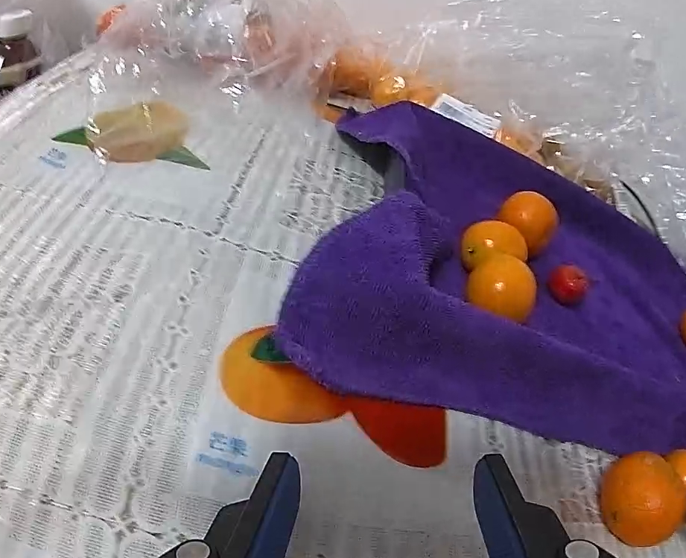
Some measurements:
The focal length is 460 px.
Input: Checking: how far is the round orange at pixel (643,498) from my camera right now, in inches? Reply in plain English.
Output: The camera sees the round orange at pixel (643,498) at a depth of 5.1 inches.
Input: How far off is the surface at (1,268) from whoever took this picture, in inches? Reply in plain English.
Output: Measured from the camera, the surface at (1,268) is 5.4 inches away.
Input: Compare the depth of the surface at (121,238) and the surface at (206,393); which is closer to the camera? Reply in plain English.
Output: The surface at (121,238) and the surface at (206,393) differ in depth, and the closer of them is the surface at (206,393).
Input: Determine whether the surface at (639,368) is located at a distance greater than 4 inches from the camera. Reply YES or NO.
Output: YES
